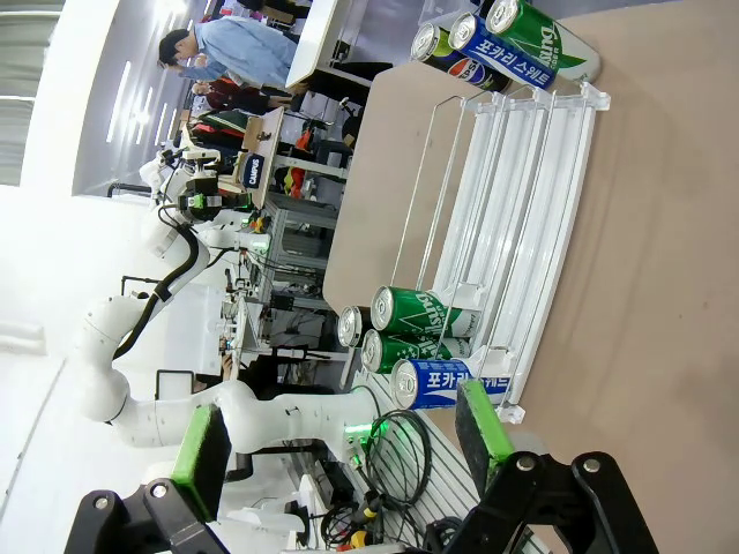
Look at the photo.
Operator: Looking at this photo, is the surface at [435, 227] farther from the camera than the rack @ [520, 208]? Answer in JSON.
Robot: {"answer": true}
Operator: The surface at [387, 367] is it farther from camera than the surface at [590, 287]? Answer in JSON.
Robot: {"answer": true}
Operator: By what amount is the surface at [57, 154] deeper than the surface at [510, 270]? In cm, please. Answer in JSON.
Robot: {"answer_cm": 270.3}
